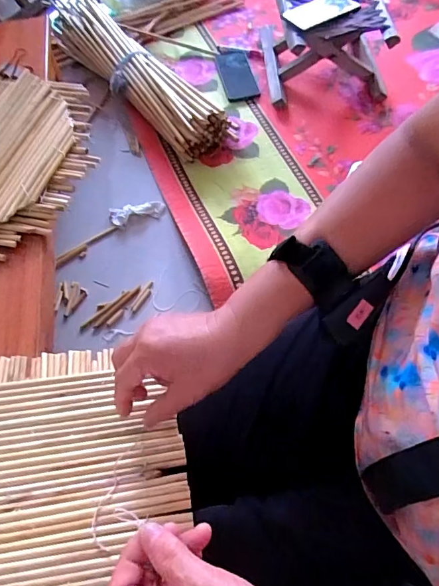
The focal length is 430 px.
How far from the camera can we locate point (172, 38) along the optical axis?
1.039m

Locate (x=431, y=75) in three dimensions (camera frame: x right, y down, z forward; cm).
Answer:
(48.6, -50.0, 98.7)

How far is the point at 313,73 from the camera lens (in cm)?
97.0

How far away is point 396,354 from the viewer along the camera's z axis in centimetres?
34.8

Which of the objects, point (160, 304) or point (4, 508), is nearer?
point (4, 508)

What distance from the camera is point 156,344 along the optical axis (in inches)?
13.71

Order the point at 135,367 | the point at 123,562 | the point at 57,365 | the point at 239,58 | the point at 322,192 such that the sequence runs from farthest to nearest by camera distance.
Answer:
the point at 239,58
the point at 322,192
the point at 57,365
the point at 135,367
the point at 123,562

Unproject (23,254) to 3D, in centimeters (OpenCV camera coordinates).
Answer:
(-25.7, -5.1, 56.0)

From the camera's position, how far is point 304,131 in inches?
36.35

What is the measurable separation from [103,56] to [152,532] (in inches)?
38.34

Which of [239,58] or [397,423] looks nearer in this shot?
[397,423]

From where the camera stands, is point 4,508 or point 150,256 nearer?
point 4,508

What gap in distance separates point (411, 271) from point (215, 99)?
742mm

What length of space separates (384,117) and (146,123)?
511 mm

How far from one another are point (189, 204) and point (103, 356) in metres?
0.455

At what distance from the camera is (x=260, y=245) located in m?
0.776

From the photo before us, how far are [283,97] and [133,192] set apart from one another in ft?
1.287

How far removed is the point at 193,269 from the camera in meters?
0.800

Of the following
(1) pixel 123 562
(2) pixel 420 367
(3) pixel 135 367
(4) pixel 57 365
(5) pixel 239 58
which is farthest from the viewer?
(5) pixel 239 58

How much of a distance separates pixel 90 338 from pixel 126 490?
398 mm

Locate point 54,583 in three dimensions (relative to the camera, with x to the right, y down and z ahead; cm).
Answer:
(-12.8, 22.4, 34.4)

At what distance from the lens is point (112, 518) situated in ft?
1.207

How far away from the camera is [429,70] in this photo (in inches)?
39.16
